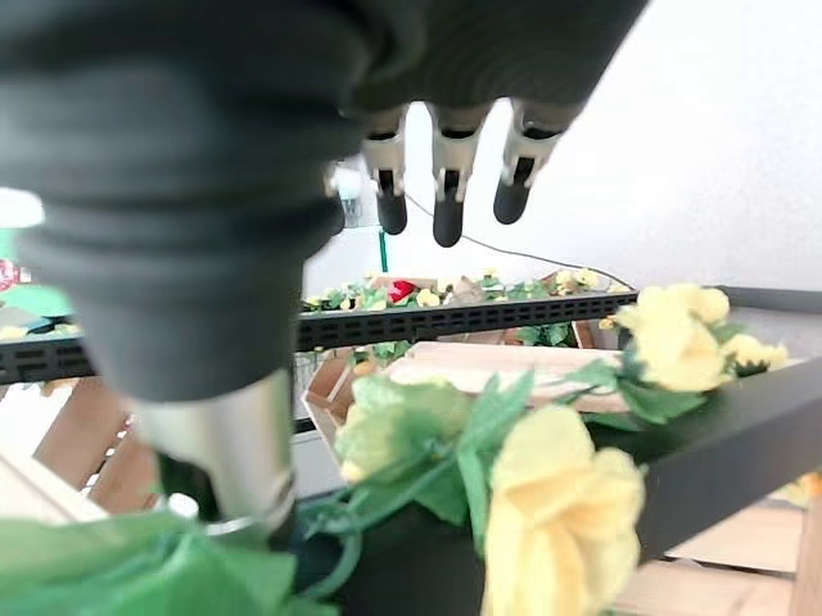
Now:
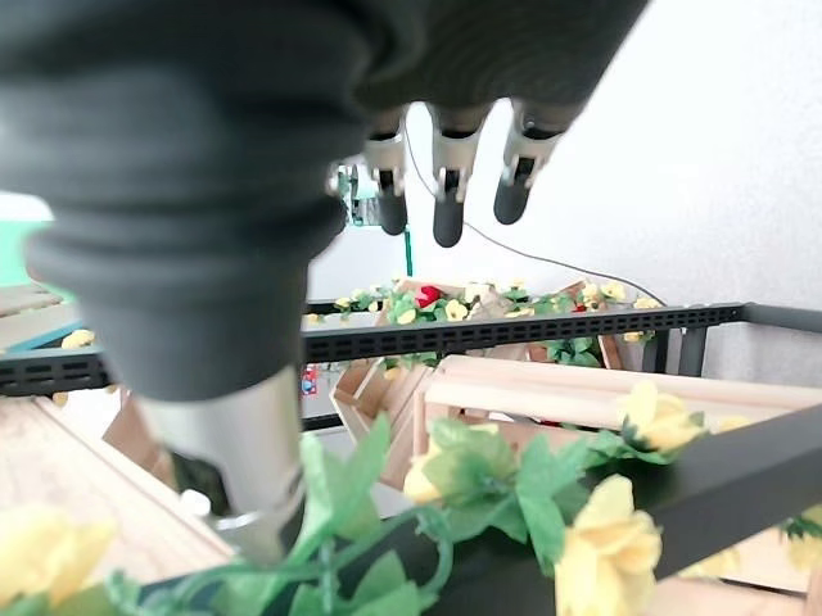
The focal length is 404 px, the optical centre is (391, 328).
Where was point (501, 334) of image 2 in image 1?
[473, 318]
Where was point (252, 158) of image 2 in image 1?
on the gripper
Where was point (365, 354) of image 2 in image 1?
[327, 342]
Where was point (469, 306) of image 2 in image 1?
[442, 296]
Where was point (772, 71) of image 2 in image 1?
[735, 53]
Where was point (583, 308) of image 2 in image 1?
[557, 295]
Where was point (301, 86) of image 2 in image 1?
on the gripper
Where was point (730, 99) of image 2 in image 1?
[694, 84]
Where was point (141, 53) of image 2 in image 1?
on the gripper
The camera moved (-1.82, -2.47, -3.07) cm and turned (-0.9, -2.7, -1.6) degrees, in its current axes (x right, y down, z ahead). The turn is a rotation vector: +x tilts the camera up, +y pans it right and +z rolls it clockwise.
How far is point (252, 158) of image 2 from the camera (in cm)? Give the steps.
Match in image 1: it moves with the camera, so can't triangulate
Depth ≈ 5.0 cm
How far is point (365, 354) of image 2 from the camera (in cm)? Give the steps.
Match in image 1: (327, 342)
Lens distortion: small
Corrected for the turn = (327, 342) rotated by (0.9, 2.7, 1.6) degrees = (346, 334)
Parallax in y = 334 - 354 = -20 px
Pixels from centre = 334 - 328 = 6 px
Depth = (focal length · move down - pixels from centre · move ahead) / parallax = (404 · (-2.47) - 6 · (-3.07)) / (-20) = (-997.88 - (-18.42)) / (-20) = -979.46 / (-20) = 49.0 cm
